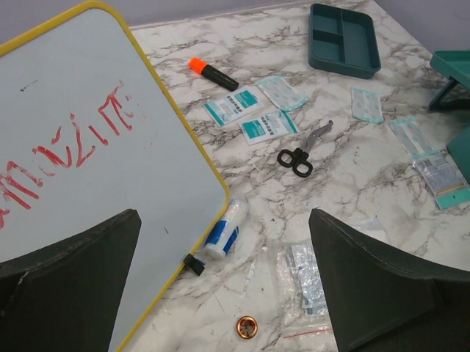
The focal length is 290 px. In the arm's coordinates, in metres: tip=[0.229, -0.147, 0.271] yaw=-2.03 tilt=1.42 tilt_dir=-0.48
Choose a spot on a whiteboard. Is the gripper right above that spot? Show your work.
Whiteboard: at (98, 143)
Spot straight below the gripper: (207, 297)
Gap right in the image ≈ -0.112 m
Gap up in the image ≈ 0.106 m
Image right, in the arm's axes = (cos(yaw), sin(yaw)) = (cos(-2.03), sin(-2.03)) = (-0.443, -0.896)
Image up, in the arm's axes = (-sin(yaw), cos(yaw)) = (0.896, -0.443)
Move = gap right * image right + gap up * image up = -0.112 * (-0.443, -0.896) + 0.106 * (0.896, -0.443) = (0.145, 0.053) m
Target = tip + move = (0.229, -0.147) + (0.145, 0.053) = (0.374, -0.094) m
Distance to move = sqrt(0.145^2 + 0.053^2) = 0.154 m
Lined up (within 0.02 m)? 0.154 >= 0.02, so no
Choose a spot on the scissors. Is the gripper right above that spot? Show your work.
Scissors: at (294, 159)
Spot straight below the gripper: (207, 297)
Gap right in the image ≈ 0.137 m
Gap up in the image ≈ 0.219 m
Image right, in the arm's axes = (cos(yaw), sin(yaw)) = (cos(-2.03), sin(-2.03)) = (-0.443, -0.896)
Image up, in the arm's axes = (-sin(yaw), cos(yaw)) = (0.896, -0.443)
Move = gap right * image right + gap up * image up = 0.137 * (-0.443, -0.896) + 0.219 * (0.896, -0.443) = (0.136, -0.220) m
Target = tip + move = (0.229, -0.147) + (0.136, -0.220) = (0.365, -0.367) m
Distance to move = sqrt(0.136^2 + (-0.220)^2) = 0.259 m
Lined up (within 0.02 m)? 0.259 >= 0.02, so no
